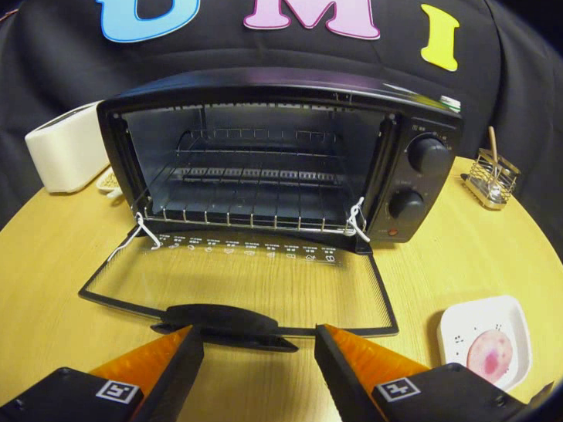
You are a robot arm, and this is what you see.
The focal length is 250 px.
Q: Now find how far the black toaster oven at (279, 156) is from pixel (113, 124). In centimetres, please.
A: Approx. 25.3 centimetres.
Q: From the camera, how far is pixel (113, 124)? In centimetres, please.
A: Approx. 18.4 centimetres.
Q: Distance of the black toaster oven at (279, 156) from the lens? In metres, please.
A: Approx. 0.387 metres.
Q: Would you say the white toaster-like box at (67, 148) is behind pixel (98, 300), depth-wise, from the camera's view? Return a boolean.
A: True
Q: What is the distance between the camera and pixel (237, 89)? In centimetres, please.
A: Approx. 16.8 centimetres.
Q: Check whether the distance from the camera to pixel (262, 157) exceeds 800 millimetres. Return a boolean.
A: False
